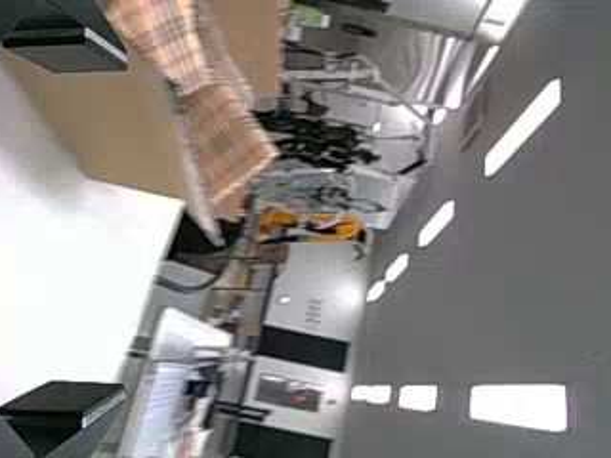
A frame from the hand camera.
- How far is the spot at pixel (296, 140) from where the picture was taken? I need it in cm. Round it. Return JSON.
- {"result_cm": 323}
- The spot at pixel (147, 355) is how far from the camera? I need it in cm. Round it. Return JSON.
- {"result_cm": 109}
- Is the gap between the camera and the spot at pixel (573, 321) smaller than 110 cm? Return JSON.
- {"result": false}
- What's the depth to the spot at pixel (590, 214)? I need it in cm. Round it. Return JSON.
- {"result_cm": 255}
